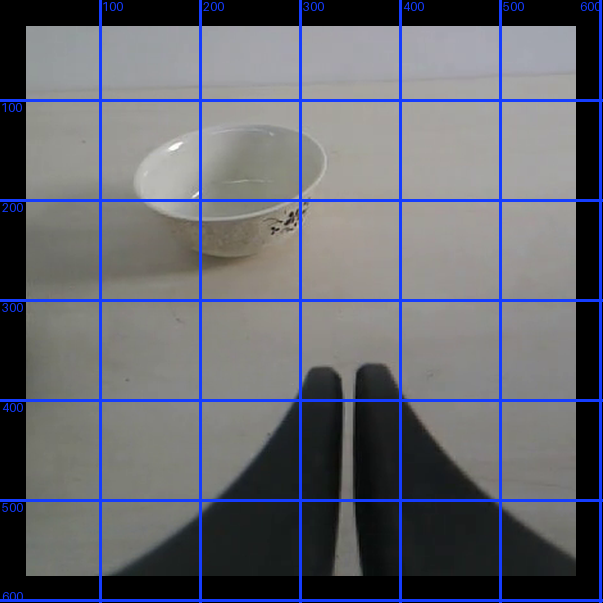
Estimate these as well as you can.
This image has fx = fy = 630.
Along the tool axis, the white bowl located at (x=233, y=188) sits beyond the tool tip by 35.7 centimeters.
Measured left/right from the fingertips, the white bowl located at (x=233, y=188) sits 8.4 centimeters left.
